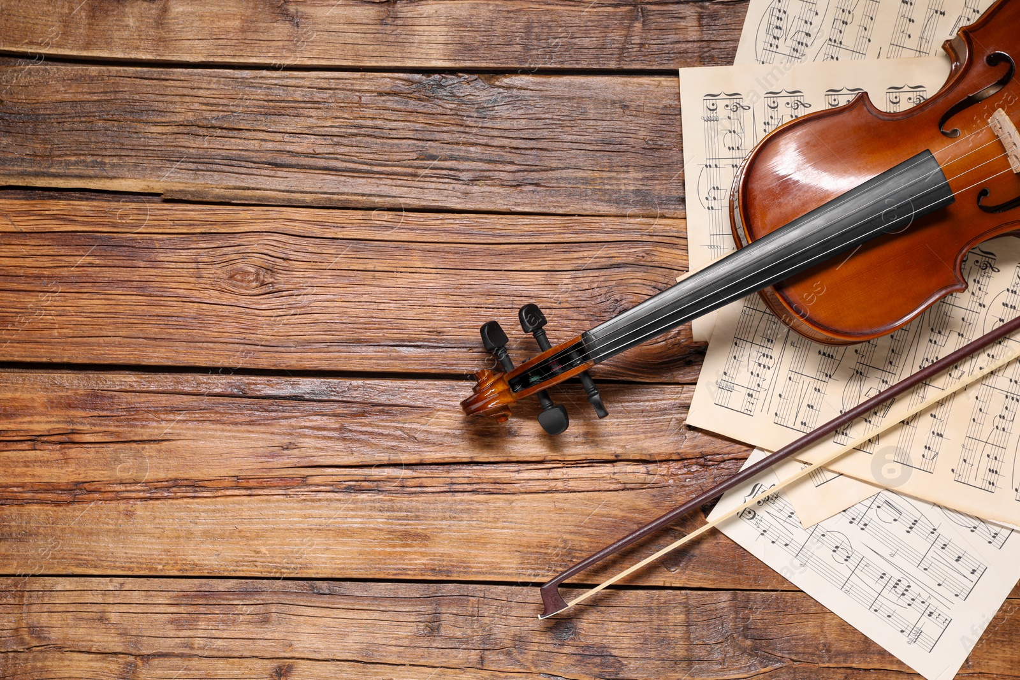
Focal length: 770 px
What is the length of the violin f-hole near [979, 94] at its widest or tallest, whichever is longer in centimeters? Answer: 7.2
Give me the range from the camera to the violin f-hole near [979, 94]. Report lengths in centimeters. Answer: 54.1
